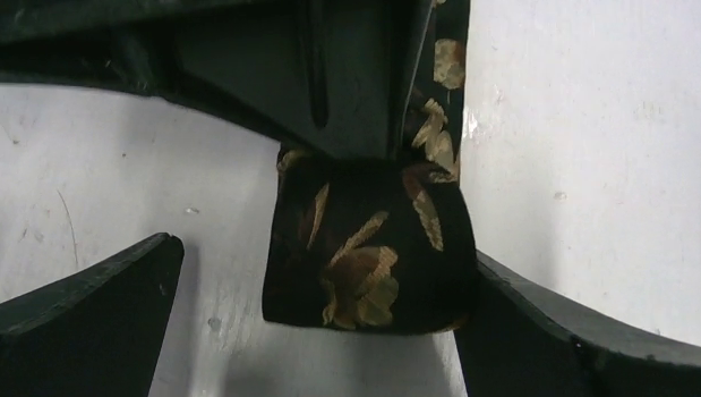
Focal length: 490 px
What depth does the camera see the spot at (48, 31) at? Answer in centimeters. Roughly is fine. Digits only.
8
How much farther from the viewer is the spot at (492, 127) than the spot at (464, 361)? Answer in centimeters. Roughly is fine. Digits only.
6
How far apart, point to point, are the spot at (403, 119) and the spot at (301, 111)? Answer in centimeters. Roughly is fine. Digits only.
3
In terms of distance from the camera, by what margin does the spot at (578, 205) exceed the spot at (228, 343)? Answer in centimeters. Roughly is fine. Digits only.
3
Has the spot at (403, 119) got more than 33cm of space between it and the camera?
no
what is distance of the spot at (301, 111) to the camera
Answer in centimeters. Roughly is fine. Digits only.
13
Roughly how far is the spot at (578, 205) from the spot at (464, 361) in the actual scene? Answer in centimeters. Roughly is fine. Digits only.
9
